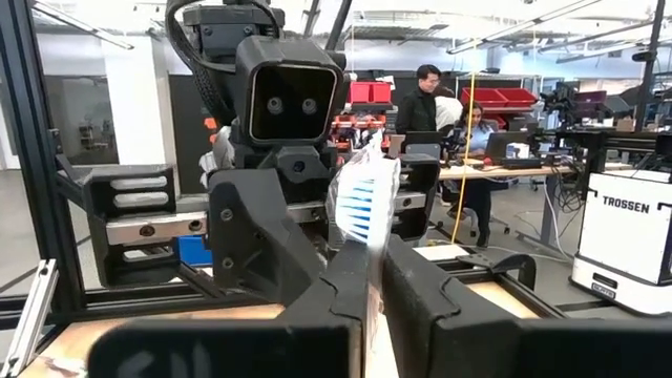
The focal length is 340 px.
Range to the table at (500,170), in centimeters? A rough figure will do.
232
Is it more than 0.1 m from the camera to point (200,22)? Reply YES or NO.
YES.
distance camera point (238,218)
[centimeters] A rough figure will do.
15
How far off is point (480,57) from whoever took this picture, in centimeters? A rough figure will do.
481
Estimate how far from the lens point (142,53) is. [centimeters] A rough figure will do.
467
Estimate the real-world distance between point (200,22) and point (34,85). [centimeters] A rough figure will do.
42
